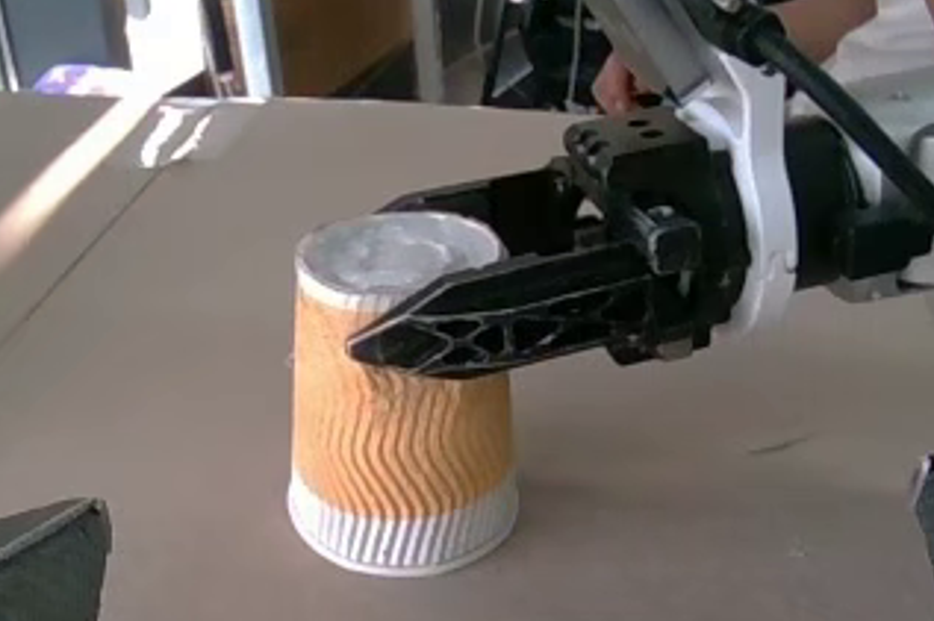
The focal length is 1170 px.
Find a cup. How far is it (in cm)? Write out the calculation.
Location: (402, 484)
Endpoints: (403, 213), (403, 575)
Size in pixels = 575 − 213 = 362 px
Physical size ≈ 10.1 cm
Depth = focal length × physical size ÷ size in pixels = 1170 × 10.1 ÷ 362 = 32.6 cm
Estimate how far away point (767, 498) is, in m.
0.35
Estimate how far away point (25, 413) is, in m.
0.40
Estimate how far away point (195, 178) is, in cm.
56.4
